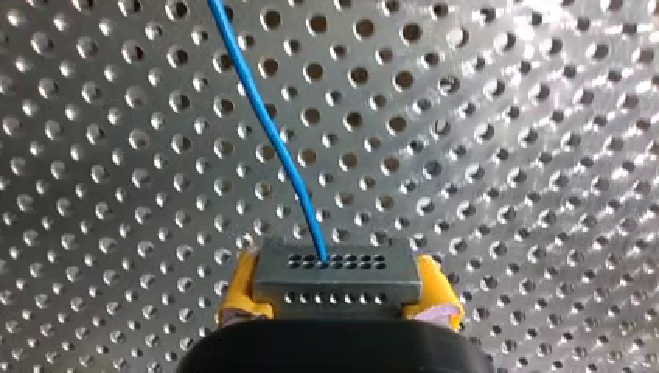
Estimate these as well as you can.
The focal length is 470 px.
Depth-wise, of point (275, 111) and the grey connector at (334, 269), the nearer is the grey connector at (334, 269).
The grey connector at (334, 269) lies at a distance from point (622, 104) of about 16.5 cm.
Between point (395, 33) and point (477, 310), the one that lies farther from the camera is point (477, 310).
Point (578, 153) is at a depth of 21.2 cm.
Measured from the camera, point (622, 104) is 20.2 cm away.
